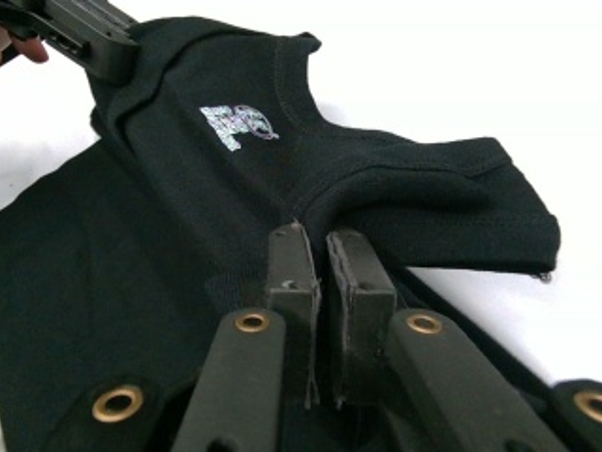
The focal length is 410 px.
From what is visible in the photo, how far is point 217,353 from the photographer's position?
62mm

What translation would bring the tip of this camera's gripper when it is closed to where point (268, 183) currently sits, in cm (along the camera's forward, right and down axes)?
(1.6, -1.1, -2.0)

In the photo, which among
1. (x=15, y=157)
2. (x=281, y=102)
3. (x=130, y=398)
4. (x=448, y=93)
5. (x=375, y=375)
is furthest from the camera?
(x=15, y=157)

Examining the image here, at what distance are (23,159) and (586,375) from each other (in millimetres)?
387

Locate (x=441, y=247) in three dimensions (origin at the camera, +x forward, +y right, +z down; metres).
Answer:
(0.109, 0.036, 0.006)

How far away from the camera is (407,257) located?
110 mm

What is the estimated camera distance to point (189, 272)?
224mm

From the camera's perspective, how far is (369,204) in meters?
0.110

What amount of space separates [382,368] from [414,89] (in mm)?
225

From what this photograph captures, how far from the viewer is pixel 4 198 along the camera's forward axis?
29.9cm

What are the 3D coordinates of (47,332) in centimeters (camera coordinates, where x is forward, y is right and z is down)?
(22.4, -14.6, 6.1)

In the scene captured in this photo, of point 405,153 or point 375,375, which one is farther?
point 405,153

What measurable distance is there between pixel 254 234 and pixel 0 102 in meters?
0.398

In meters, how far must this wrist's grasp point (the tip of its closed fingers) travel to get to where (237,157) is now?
0.048

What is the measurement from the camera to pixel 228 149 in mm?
146

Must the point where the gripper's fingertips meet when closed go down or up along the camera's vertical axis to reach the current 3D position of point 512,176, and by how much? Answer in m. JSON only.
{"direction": "up", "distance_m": 0.020}

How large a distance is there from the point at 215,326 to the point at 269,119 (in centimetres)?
10.5

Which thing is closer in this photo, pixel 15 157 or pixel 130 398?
pixel 130 398

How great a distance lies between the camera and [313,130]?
162 millimetres

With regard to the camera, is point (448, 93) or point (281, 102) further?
point (448, 93)

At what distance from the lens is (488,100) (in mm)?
241

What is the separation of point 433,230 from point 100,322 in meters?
0.190

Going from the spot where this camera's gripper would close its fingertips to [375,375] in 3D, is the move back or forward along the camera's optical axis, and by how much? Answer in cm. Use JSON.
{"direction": "back", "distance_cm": 3.5}

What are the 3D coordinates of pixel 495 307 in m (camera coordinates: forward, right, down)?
(0.180, 0.083, 0.035)

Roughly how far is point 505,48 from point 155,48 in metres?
0.212

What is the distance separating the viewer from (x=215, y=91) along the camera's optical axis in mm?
170

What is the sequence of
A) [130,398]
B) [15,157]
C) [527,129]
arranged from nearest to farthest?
1. [130,398]
2. [527,129]
3. [15,157]
